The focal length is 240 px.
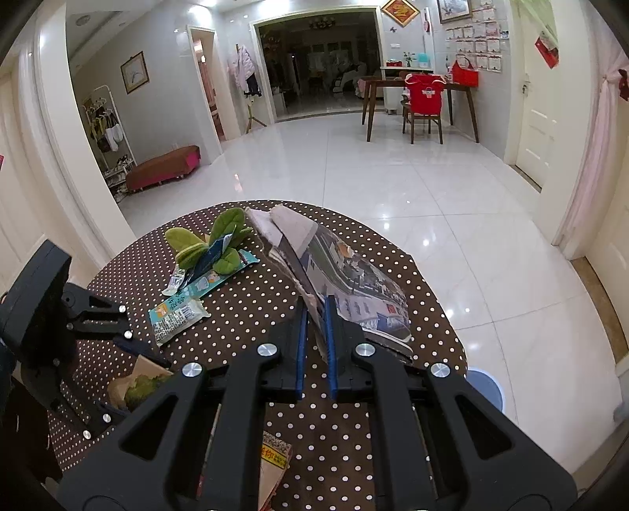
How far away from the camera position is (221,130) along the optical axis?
3.58m

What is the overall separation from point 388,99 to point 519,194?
9.166 ft

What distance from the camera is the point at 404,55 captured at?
289.6 centimetres

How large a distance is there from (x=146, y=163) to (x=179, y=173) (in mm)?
700

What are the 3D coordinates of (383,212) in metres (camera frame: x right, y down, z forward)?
(0.427, -0.201, 1.469)

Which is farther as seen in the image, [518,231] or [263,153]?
[263,153]

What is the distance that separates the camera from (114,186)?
104.71 inches

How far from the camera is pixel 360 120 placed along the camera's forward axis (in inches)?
129.31

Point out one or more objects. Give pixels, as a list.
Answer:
- blue round bin (484, 385)
- folded printed paper (346, 275)

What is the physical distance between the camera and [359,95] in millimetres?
4416

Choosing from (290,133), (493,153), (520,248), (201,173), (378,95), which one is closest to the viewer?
(520,248)

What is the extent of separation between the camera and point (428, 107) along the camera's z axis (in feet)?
6.61

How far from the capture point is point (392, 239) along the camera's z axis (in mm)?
1267

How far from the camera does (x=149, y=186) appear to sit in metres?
2.78

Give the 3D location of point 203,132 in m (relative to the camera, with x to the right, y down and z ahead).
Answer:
(-1.428, -1.436, 2.646)

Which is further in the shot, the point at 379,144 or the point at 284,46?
the point at 284,46

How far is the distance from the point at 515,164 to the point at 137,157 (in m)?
4.79

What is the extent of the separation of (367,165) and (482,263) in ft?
4.37
